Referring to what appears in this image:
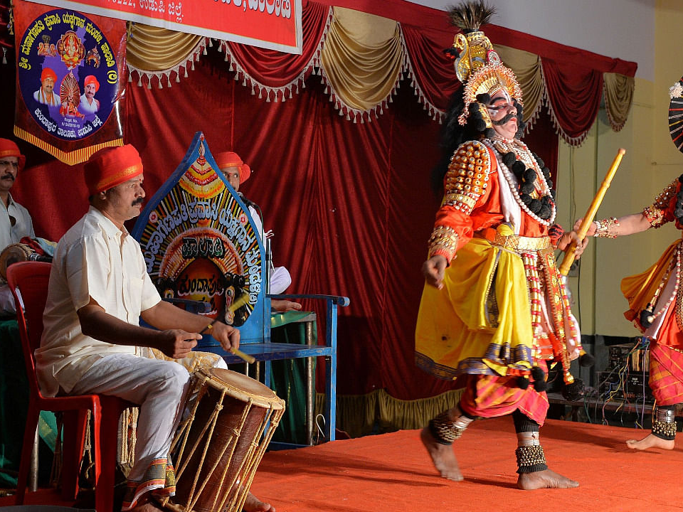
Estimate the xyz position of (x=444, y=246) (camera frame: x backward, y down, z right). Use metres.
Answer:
(-3.66, -0.04, 0.40)

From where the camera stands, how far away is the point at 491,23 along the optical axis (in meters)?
6.85

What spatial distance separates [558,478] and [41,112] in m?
2.85

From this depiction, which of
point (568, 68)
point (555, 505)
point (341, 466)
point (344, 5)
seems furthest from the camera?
point (568, 68)

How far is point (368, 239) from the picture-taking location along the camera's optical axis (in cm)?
625

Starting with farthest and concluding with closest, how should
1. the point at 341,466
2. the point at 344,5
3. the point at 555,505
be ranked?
the point at 344,5 > the point at 341,466 > the point at 555,505

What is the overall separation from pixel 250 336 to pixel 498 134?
1.57 m

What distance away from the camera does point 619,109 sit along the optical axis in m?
8.20

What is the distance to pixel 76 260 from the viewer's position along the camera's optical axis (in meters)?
3.04

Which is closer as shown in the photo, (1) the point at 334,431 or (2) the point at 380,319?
(1) the point at 334,431

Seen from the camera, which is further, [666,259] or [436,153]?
[436,153]

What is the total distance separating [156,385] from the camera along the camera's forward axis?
2891 mm

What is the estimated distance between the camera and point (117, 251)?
3.14 m

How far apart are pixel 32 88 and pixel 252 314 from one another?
1479 millimetres

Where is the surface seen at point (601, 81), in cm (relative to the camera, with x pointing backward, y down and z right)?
(-795, -149, 222)

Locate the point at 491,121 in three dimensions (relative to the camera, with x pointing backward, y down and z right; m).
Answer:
(-4.00, -0.58, 0.64)

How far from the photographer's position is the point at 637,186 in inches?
345

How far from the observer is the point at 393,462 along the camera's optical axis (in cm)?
446

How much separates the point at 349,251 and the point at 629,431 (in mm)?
2050

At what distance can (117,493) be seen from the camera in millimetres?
3070

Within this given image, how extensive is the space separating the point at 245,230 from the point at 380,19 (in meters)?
2.07

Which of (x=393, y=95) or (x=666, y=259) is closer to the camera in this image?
(x=666, y=259)

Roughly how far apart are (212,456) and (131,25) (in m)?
2.58
